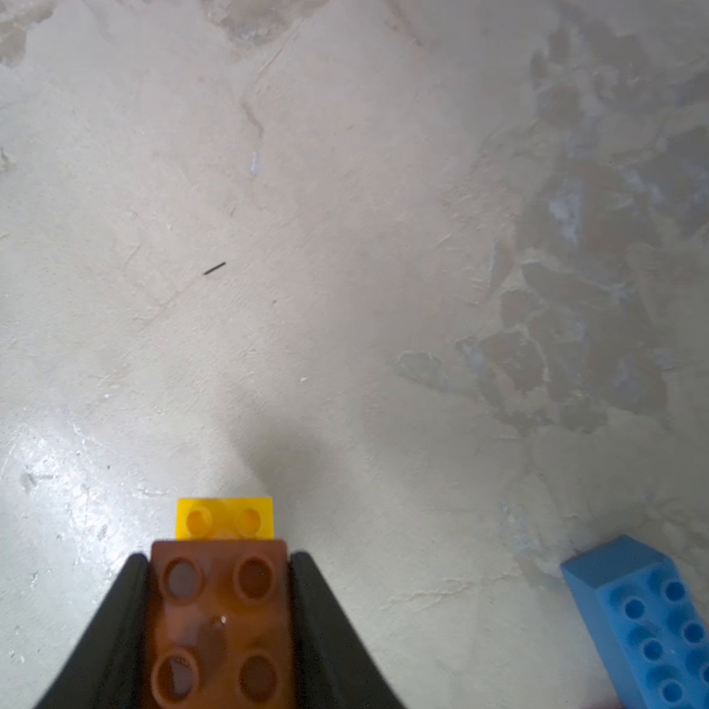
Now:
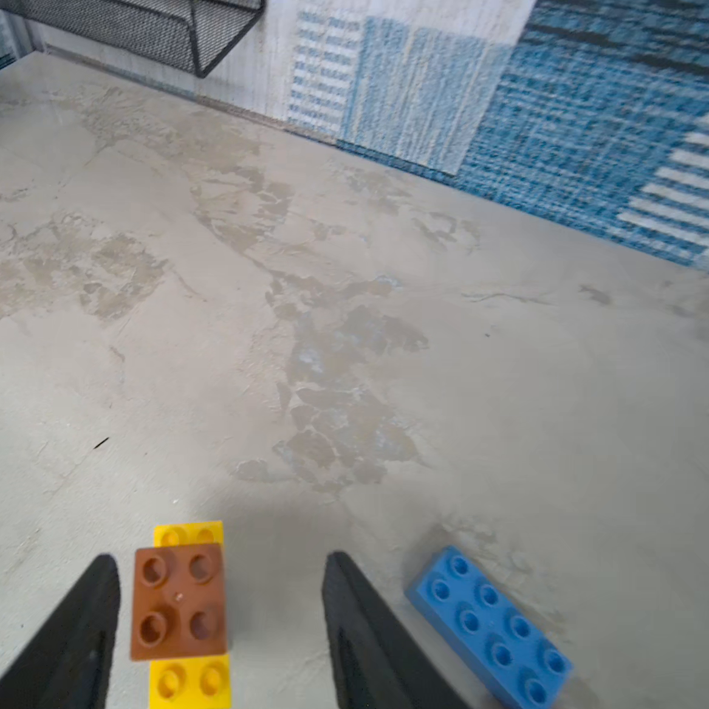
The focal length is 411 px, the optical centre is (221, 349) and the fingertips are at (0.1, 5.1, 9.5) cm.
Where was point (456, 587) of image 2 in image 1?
[653, 608]
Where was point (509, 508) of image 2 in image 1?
out of view
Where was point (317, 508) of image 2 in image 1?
[490, 442]
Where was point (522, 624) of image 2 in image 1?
out of view
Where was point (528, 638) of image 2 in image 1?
out of view
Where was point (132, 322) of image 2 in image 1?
[283, 60]
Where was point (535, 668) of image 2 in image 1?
out of view
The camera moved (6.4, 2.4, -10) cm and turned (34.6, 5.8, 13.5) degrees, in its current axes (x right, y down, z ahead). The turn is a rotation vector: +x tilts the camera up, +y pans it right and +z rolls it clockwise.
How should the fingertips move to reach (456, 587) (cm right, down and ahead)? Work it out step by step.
Same point in image 1: (653, 608)
Lens distortion: small
Corrected for the turn = (653, 608) rotated by (-34.6, -5.8, -13.5) degrees = (955, 908)
Parallax in x = 955 − 456 = 499 px
Pixels from centre = 955 − 221 = 734 px
Depth = (focal length × move right − pixels from centre × move ahead) ÷ parallax = (411 × 6.4 − 734 × (-10)) ÷ 499 = (2630.4 − (-7340)) ÷ 499 = 9970.4 ÷ 499 = 20.0 cm
Right of the camera ≈ 11.5 cm
Down from the camera ≈ 10.8 cm
Offset = (right, down, depth) − fingertips = (11.5, 10.8, 20.0) − (0.1, 5.1, 9.5) = (11.4, 5.7, 10.5) cm
Between the fingers? no
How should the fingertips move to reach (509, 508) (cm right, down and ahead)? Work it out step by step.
Same point in image 1: out of view, so can't triangulate
Estimated depth ≈ 24.6 cm
Right of the camera ≈ 17.3 cm
Down from the camera ≈ 8.9 cm
Offset = (right, down, depth) − fingertips = (17.3, 8.9, 24.6) − (0.1, 5.1, 9.5) = (17.2, 3.8, 15.1) cm
Between the fingers? no
